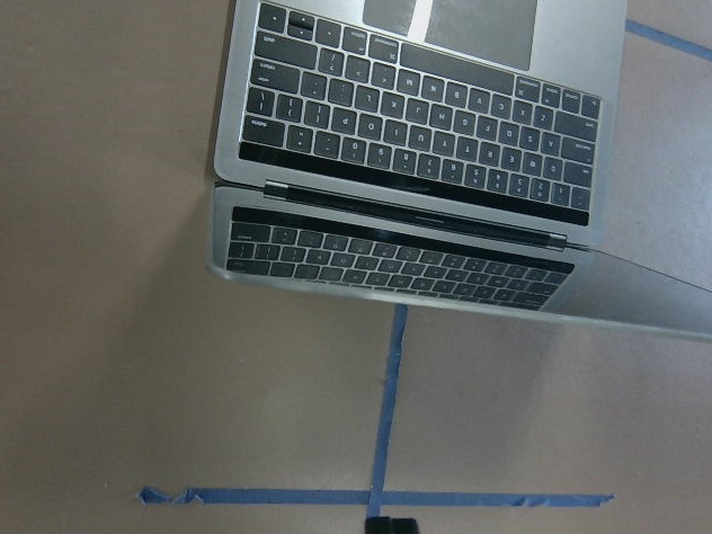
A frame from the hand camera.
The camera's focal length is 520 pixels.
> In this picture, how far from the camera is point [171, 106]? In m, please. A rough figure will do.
It's 0.33 m away.
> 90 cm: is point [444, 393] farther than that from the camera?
Nope.
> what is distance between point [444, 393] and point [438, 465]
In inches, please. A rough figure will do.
Looks like 2 in.
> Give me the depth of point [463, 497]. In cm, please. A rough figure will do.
Maybe 40 cm.
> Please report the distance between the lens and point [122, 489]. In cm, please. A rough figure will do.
Close to 33 cm.
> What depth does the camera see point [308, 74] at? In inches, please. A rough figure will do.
It's roughly 14 in from the lens.
